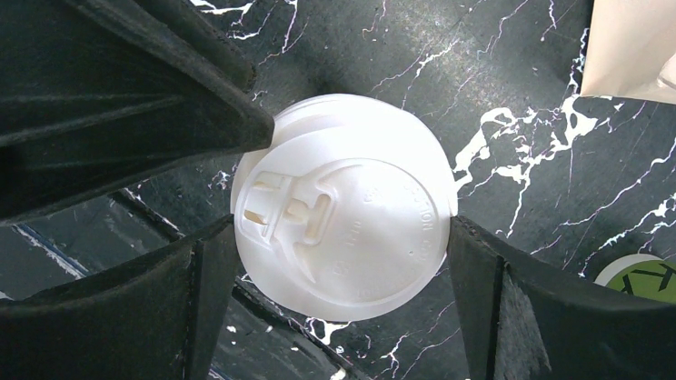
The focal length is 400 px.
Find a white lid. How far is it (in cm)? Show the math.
Position in the image: (344, 205)
Endpoints: (314, 318), (369, 99)
Size in the image = sqrt((369 - 314)^2 + (318 - 99)^2) = 226 px
Real size ≈ 8.5 cm
Depth = focal length * real size / size in the image = 400 * 8.5 / 226 = 15.0 cm
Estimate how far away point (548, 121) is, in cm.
25.2
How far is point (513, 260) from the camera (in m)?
0.096
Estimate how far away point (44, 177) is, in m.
0.099
